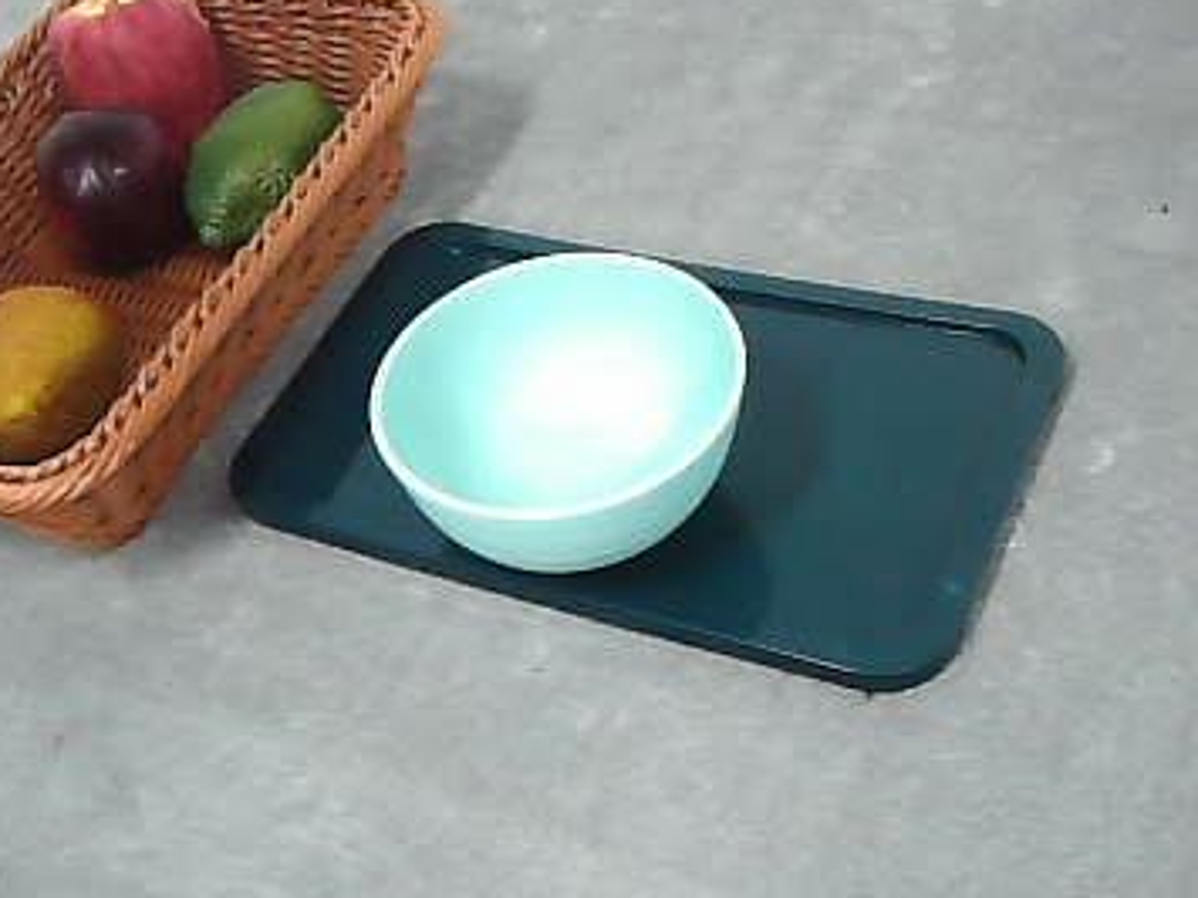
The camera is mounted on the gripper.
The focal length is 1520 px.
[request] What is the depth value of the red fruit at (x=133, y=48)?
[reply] I'd say 624 millimetres.
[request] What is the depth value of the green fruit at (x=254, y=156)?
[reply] I'd say 589 millimetres.
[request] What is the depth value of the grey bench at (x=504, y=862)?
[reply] I'd say 444 millimetres.
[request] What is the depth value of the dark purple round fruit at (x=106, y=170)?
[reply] I'd say 594 millimetres.
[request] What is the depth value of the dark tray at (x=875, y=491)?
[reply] I'd say 498 millimetres.
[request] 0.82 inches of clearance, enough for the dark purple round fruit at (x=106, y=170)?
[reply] No
